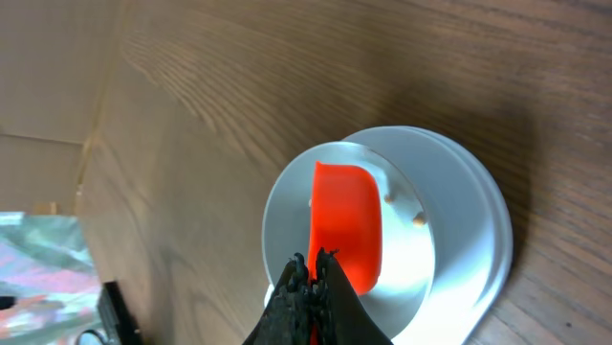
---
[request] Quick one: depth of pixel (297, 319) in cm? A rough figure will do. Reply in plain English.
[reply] Estimated at 6 cm.
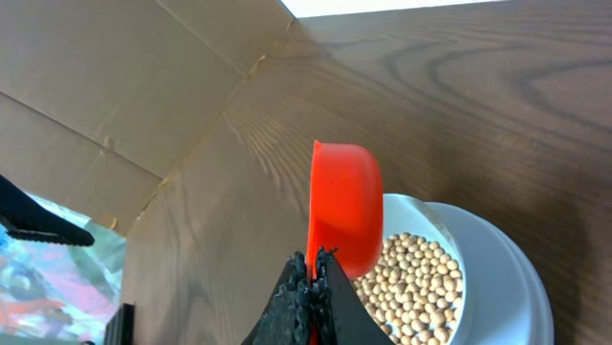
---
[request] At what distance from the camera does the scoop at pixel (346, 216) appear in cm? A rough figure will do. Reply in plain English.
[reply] I'd say 11 cm.
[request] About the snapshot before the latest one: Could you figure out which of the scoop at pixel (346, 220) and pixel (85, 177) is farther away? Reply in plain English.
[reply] Pixel (85, 177).
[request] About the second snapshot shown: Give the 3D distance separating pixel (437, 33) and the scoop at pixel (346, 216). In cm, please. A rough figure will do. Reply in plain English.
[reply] Looks like 40 cm.
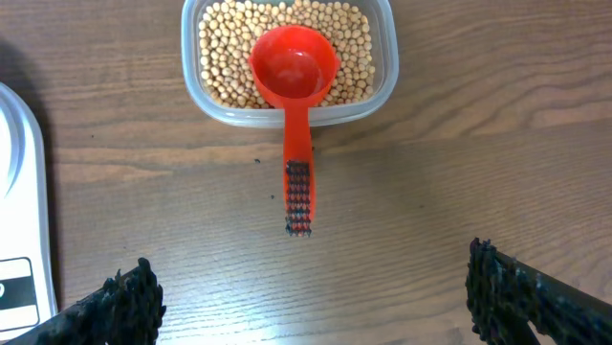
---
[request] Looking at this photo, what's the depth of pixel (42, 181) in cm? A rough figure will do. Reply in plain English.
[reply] The depth is 25 cm.
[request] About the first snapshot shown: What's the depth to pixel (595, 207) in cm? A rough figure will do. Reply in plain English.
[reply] 17 cm, roughly.
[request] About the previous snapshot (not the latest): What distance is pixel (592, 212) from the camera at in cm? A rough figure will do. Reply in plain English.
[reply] That's 20 cm.
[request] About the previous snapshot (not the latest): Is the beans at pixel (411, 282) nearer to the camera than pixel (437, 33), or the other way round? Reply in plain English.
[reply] The beans at pixel (411, 282) is closer to the camera.
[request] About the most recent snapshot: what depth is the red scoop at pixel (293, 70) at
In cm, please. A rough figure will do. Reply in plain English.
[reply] Approximately 24 cm.
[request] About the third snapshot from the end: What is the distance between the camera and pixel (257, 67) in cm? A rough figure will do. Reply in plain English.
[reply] Somewhere near 38 cm.
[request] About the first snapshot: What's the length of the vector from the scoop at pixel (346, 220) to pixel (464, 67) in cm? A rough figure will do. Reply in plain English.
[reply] About 17 cm, straight-line.
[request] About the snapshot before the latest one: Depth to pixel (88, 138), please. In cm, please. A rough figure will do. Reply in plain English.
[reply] Estimated at 79 cm.
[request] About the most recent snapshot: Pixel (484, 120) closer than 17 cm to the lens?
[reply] no
